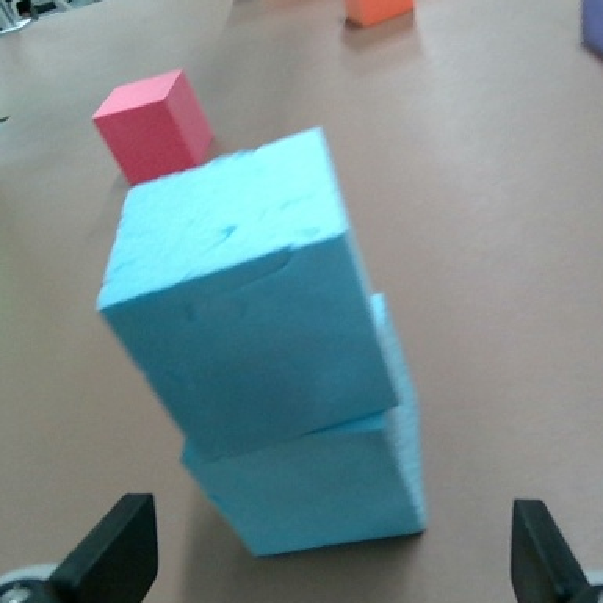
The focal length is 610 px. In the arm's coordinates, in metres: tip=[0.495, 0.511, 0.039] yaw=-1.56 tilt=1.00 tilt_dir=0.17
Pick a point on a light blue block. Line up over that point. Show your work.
Light blue block: pixel (339, 484)
Going straight down, the gripper lands at: (386, 592)
Offset right in the image: about -0.007 m
Offset up in the image: about 0.019 m
Image right, in the arm's axes = (cos(yaw), sin(yaw)) = (cos(-1.56), sin(-1.56)) = (0.011, -1.000)
Image up, in the arm's axes = (-sin(yaw), cos(yaw)) = (1.000, 0.011)
Move = offset right * image right + offset up * image up = -0.007 * (0.011, -1.000) + 0.019 * (1.000, 0.011) = (0.019, 0.007) m
Target = tip + move = (0.495, 0.511) + (0.019, 0.007) = (0.514, 0.518) m
Distance to move = sqrt(0.019^2 + 0.007^2) = 0.02025 m
Lined up already (within 0.02 m)? 0.02025 >= 0.02, so no
